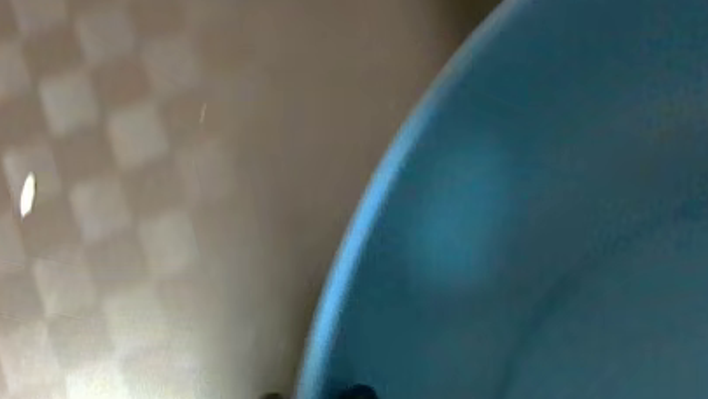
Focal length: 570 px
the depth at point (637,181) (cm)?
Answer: 11.3 centimeters
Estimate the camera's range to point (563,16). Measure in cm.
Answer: 9.2 centimeters
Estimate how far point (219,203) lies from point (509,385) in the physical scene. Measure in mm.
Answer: 69 millimeters
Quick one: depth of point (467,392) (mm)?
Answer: 108 millimeters
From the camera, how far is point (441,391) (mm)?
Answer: 104 millimeters
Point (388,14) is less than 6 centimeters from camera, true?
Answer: No
